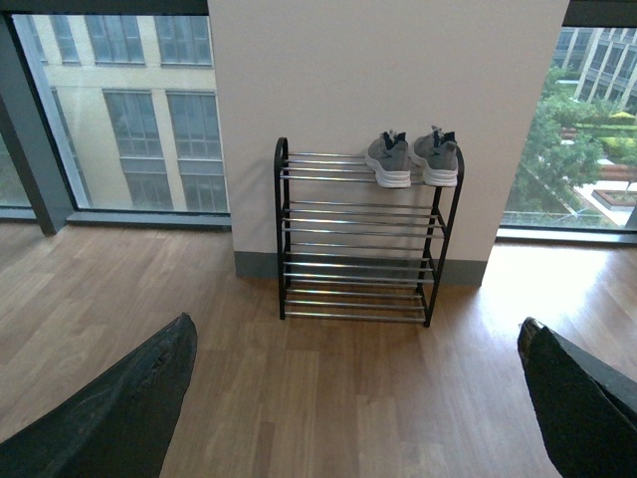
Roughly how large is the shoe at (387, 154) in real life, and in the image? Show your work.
Real size ~ 14.1 cm
Edges: (386, 132), (389, 187)
Size in pixels = sqrt((389 - 386)**2 + (187 - 132)**2) = 55 px
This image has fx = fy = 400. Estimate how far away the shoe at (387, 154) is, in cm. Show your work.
Depth = focal length * real size / size in pixels = 400 * 14.1 / 55 = 102.5 cm
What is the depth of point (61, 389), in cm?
100.8
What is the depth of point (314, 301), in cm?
126.4
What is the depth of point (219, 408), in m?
0.946
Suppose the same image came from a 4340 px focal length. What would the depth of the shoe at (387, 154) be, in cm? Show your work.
Depth = focal length * real size / size in pixels = 4340 * 14.1 / 55 = 1112.6 cm
